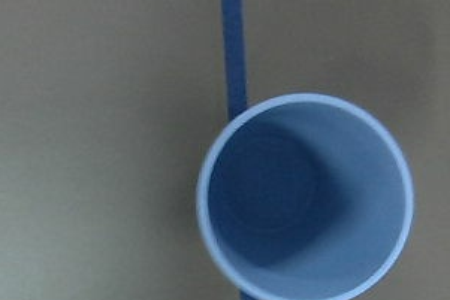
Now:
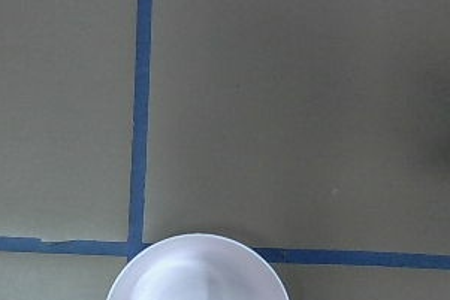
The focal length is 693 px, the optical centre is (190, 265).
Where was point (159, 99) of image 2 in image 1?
out of view
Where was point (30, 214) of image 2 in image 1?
out of view
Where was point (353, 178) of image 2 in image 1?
[68, 252]
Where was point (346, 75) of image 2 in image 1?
[34, 118]
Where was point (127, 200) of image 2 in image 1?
out of view
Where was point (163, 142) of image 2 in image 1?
out of view
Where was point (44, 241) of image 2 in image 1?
out of view
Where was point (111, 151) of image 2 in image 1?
out of view
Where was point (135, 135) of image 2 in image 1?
out of view
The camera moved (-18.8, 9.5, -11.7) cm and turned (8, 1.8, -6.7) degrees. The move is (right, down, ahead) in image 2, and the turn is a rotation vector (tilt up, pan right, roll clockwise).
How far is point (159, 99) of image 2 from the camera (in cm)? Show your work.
Same point in image 1: out of view, so can't triangulate
Depth ≈ 46.8 cm
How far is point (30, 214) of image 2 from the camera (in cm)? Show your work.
Same point in image 1: out of view, so can't triangulate
Depth ≈ 47.1 cm
